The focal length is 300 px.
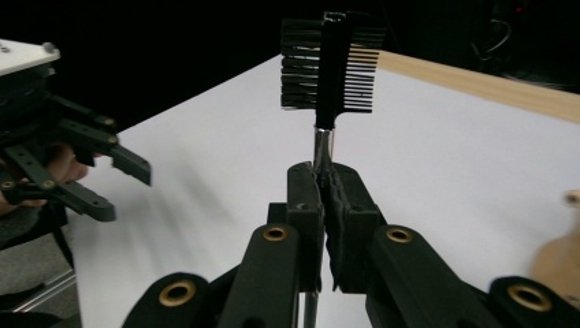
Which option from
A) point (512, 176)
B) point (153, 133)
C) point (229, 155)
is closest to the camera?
point (512, 176)

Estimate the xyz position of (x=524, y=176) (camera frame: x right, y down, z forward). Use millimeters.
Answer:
(219, 12, 275)

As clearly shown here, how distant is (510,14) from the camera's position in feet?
4.343

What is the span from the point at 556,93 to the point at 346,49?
0.445 metres

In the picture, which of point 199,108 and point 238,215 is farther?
point 199,108

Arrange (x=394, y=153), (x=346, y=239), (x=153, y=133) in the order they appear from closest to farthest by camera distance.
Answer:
(x=346, y=239) → (x=394, y=153) → (x=153, y=133)

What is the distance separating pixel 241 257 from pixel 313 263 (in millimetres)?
221

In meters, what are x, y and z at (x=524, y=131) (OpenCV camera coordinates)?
(0.251, -0.034, 0.315)

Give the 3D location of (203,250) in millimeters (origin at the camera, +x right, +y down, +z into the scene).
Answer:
(-87, 88, 299)

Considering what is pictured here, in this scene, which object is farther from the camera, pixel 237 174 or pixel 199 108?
pixel 199 108

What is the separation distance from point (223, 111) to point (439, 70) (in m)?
0.362

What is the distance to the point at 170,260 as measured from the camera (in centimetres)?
29.9

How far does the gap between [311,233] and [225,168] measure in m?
0.325

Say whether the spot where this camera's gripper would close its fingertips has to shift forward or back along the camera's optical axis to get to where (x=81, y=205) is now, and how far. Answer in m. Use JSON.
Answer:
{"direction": "forward", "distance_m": 0.111}

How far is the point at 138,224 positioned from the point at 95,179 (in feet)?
0.500

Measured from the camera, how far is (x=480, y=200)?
0.267 metres

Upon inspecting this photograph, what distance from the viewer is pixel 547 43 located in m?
1.317

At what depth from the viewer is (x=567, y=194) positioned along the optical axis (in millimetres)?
157

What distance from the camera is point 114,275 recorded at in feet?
0.987

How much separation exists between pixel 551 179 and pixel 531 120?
3.54 inches

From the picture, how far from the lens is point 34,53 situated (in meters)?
0.230

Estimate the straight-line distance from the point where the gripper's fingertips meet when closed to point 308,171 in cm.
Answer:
1.3

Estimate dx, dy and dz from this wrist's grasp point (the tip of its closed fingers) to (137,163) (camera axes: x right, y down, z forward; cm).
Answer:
(-13.9, -0.7, 14.2)

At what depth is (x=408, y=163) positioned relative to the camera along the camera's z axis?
32.0 centimetres

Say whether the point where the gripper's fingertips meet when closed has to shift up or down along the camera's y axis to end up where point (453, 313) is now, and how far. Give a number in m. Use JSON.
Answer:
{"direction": "down", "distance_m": 0.017}

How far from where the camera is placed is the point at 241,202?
336 millimetres

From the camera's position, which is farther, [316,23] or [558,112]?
[558,112]
